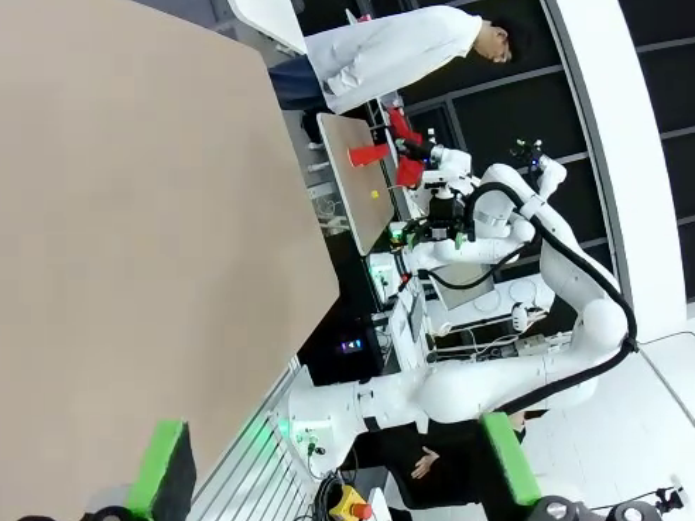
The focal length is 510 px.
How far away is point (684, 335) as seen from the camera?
383.2cm

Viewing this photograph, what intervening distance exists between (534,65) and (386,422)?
12.442 ft

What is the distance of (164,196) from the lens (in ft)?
1.912

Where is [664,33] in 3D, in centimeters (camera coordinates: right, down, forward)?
(267.3, -195.1, 345.3)

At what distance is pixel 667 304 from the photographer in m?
4.045

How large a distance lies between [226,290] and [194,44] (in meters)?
0.411

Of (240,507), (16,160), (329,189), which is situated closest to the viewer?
(16,160)

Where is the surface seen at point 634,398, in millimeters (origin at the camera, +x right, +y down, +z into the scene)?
(2178, 1016, 3353)

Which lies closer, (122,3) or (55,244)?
(55,244)

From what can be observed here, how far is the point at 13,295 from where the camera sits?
0.335m

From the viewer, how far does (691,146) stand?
3684 mm

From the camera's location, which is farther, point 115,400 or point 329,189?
point 329,189

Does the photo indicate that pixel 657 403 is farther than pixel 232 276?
Yes

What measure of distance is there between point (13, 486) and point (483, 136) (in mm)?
4301

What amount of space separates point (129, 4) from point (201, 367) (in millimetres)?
488

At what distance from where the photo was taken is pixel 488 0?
380.1 cm

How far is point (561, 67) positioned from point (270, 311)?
397.4cm

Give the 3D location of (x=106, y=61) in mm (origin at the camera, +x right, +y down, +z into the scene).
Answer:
(-277, -235, 521)

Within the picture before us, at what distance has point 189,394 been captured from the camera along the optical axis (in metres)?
0.528

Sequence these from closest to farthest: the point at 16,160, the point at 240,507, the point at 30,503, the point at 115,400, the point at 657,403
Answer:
the point at 30,503
the point at 16,160
the point at 115,400
the point at 240,507
the point at 657,403

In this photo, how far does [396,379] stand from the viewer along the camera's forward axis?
1.022 metres

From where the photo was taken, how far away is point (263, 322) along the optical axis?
0.753m

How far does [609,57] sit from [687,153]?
108.7 centimetres
